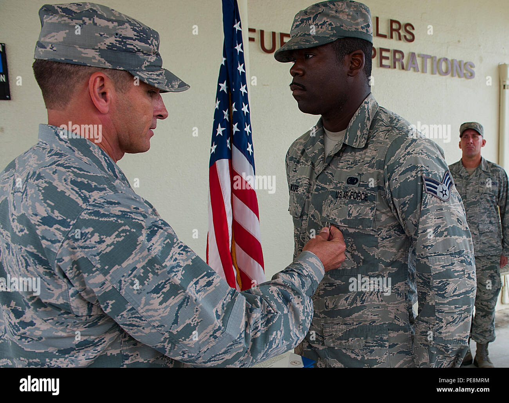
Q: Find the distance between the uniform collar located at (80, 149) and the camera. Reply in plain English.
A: From the viewpoint of this photo, the uniform collar located at (80, 149) is 1073 millimeters away.
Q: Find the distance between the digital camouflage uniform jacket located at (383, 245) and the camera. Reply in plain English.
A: From the viewpoint of this photo, the digital camouflage uniform jacket located at (383, 245) is 1398 millimeters away.
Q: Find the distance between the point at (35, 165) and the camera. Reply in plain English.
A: From the viewpoint of this photo, the point at (35, 165) is 1050 millimeters away.
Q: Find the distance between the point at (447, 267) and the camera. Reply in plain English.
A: From the viewpoint of this photo, the point at (447, 267) is 1302 millimeters away.
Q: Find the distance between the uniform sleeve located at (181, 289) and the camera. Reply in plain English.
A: From the viewpoint of this photo, the uniform sleeve located at (181, 289) is 1024 millimeters away.
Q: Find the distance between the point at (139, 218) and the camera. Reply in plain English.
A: From the viewpoint of this photo, the point at (139, 218) is 1019 millimeters away.
